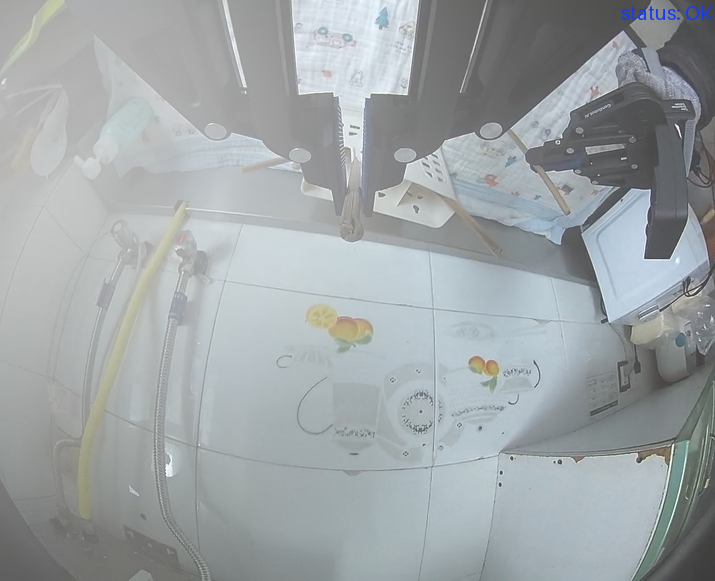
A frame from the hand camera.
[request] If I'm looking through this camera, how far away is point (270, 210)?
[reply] 42.7 centimeters
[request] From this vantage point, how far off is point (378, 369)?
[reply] 37.5 centimeters
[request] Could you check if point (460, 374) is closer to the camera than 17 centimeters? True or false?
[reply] false
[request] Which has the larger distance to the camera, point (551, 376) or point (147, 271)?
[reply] point (551, 376)
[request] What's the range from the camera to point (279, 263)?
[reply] 41.9 centimeters
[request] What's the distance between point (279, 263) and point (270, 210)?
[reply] 9.0 centimeters
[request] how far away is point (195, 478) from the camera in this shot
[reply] 24.8 centimeters
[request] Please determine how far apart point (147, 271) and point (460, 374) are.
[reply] 51.7 centimeters
